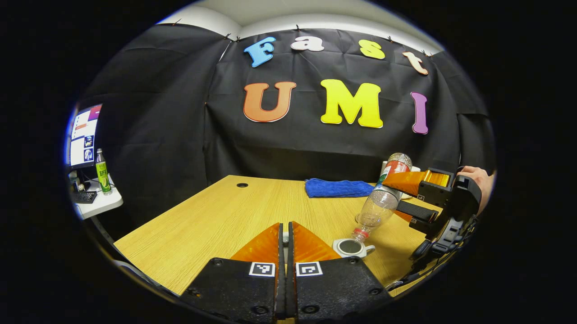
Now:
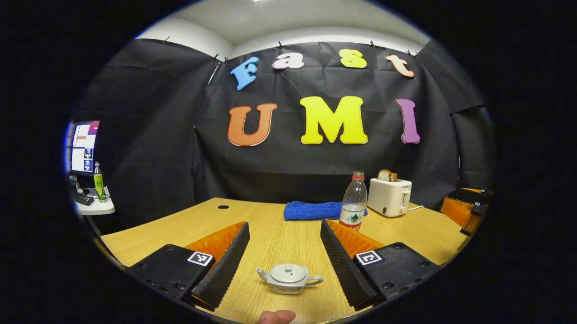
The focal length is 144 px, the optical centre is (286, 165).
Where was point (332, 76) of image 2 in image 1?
[352, 63]
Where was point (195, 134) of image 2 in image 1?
[206, 110]
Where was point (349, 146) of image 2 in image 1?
[365, 128]
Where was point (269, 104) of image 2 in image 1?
[288, 82]
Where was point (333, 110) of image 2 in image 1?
[353, 94]
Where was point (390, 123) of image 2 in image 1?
[403, 113]
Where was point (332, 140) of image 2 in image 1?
[350, 122]
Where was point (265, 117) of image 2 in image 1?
[284, 95]
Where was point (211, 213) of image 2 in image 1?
[231, 193]
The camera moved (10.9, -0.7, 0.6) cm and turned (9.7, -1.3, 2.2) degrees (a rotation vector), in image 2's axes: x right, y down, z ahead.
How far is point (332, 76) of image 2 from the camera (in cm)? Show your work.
Same point in image 1: (352, 63)
Lens distortion: too large to triangulate
Estimated depth: about 68.3 cm
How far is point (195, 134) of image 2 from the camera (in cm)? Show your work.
Same point in image 1: (206, 110)
Lens distortion: too large to triangulate
Estimated depth: about 77.4 cm
